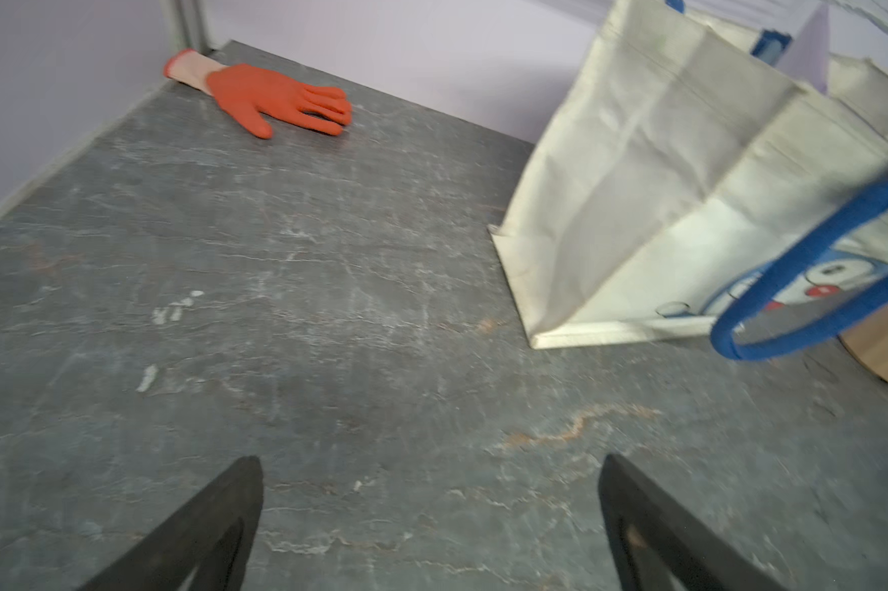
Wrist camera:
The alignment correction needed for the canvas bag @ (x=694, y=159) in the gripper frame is 0.17 m right and 0.06 m up.
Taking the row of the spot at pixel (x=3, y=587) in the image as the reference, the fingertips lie above it.
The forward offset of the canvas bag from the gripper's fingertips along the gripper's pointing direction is 0.16 m.
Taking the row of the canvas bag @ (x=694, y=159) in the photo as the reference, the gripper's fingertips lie below it.
